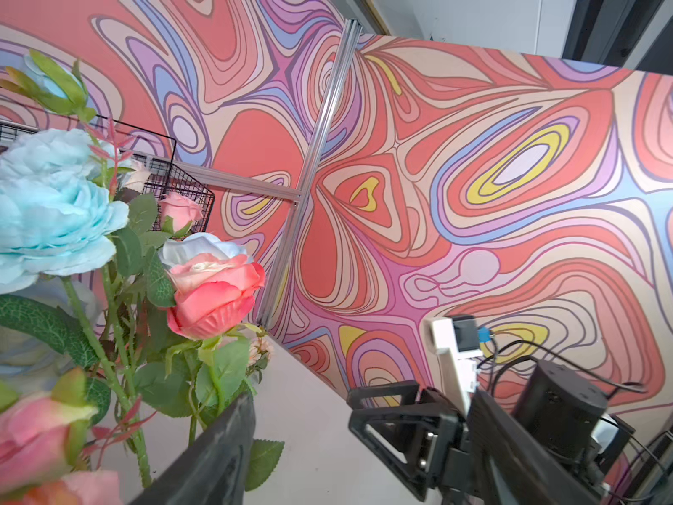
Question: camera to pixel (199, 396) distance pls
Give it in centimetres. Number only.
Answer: 23

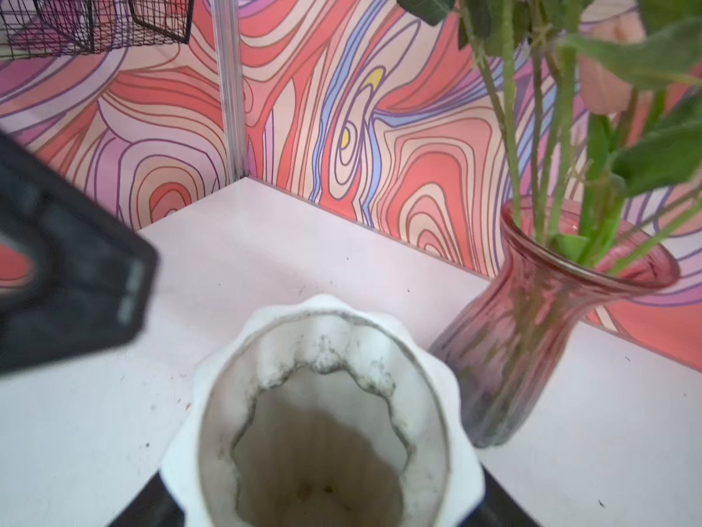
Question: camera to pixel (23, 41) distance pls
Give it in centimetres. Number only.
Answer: 31

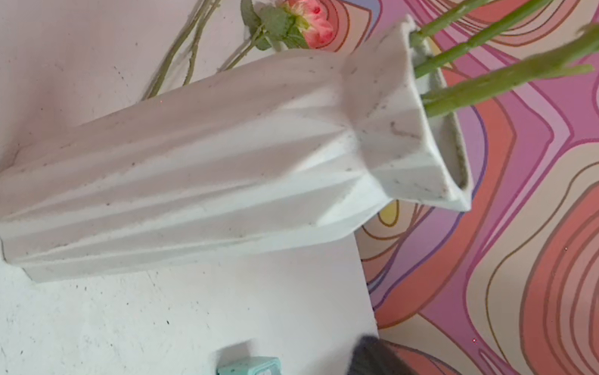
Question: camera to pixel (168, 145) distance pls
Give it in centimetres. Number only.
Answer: 22

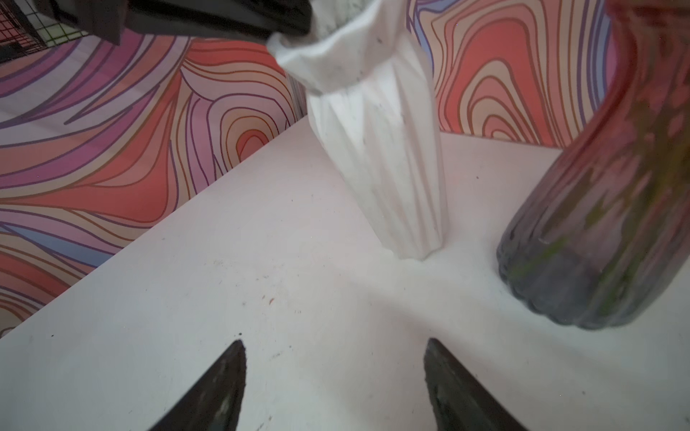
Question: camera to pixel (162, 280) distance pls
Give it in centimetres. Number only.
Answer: 34

